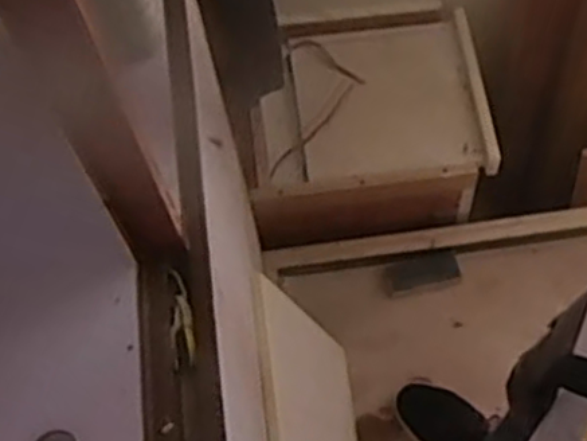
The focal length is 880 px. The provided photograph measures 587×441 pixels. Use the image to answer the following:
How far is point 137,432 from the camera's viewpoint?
66.7cm

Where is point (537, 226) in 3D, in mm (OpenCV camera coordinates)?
(415, 11, 1450)

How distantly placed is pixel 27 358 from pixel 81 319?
0.156 feet

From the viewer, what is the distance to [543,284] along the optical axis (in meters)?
1.432

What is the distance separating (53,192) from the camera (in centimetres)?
70.1

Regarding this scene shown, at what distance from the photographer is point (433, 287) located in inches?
57.75

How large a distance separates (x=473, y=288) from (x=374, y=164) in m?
0.266

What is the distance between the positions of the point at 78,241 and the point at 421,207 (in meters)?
0.858

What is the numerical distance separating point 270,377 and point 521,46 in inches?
30.54

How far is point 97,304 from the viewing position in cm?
69.4

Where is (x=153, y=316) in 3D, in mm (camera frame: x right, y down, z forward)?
(-107, 77, 709)

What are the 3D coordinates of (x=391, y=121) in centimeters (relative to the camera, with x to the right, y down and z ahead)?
(17.1, -16.5, 149.4)

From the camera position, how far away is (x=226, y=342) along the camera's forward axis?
3.579ft

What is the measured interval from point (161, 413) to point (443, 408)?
0.775 m

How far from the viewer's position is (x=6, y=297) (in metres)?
0.676

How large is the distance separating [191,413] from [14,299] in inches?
6.20

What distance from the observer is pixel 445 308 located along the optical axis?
4.763 feet

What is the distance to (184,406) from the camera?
69.5 cm
